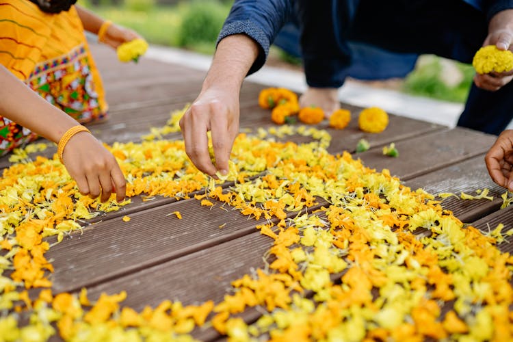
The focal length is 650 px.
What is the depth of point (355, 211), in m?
1.08
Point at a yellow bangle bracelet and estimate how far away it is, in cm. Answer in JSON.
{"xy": [68, 138], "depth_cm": 101.3}
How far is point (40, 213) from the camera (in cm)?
106.8
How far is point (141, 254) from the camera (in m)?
1.00
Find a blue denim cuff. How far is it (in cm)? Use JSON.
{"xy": [252, 34], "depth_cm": 121.7}
